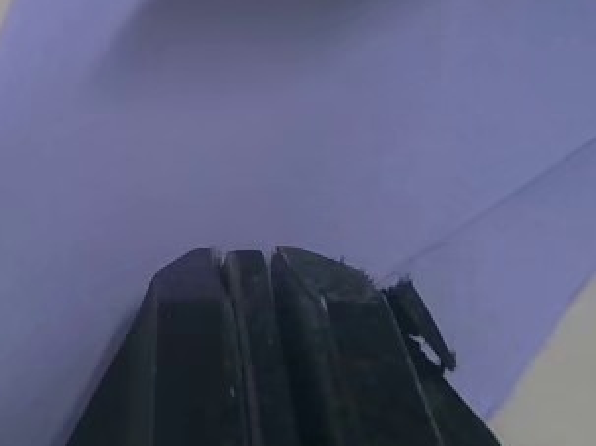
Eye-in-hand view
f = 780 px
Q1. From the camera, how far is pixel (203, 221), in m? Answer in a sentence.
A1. Seen from the camera, pixel (203, 221) lies at a depth of 0.097m.

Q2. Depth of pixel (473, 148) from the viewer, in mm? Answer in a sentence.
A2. The z-distance from the camera to pixel (473, 148) is 110mm.

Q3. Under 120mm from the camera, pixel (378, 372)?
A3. Yes.

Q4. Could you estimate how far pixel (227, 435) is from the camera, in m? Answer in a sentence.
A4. Relative to the camera, pixel (227, 435) sits at a depth of 0.060m.

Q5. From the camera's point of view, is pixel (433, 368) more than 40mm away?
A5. Yes.

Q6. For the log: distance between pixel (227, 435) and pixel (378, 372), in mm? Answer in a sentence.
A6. Measured point to point, pixel (227, 435) and pixel (378, 372) are 15mm apart.

